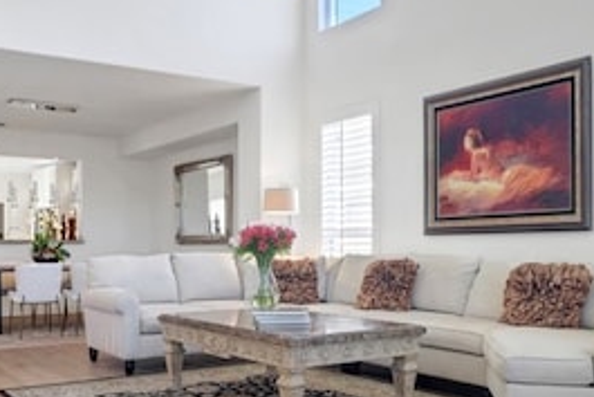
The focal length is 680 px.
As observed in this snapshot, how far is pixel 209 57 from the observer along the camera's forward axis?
653 centimetres

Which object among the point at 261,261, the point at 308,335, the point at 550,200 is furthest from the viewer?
the point at 550,200

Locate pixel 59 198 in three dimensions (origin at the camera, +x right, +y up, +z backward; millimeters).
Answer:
(-3789, -12, -10504)

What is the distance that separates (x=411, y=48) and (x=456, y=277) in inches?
83.5

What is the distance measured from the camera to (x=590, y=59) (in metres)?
4.80

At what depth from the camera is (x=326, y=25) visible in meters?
7.05

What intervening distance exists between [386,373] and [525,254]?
134 cm

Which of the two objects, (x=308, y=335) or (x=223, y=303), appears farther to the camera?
(x=223, y=303)

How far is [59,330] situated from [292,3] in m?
4.36

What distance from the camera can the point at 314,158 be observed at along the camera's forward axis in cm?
695

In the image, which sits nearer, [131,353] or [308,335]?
[308,335]

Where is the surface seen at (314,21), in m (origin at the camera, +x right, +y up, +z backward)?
(0.15, 1.76, -7.12)

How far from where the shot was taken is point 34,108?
7711mm

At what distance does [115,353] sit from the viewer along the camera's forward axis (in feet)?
15.8

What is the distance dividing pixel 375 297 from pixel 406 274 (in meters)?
0.30

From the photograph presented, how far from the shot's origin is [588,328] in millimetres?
4148

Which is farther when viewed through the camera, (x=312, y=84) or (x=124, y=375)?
(x=312, y=84)

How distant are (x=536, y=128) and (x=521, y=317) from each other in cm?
146

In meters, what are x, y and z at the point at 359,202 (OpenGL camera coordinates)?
(0.57, -0.06, -6.43)

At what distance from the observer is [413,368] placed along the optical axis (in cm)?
374

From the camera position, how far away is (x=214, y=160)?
8.63 metres

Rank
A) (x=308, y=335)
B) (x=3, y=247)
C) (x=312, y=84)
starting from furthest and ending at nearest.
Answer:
(x=3, y=247) → (x=312, y=84) → (x=308, y=335)

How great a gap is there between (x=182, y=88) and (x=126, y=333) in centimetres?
298
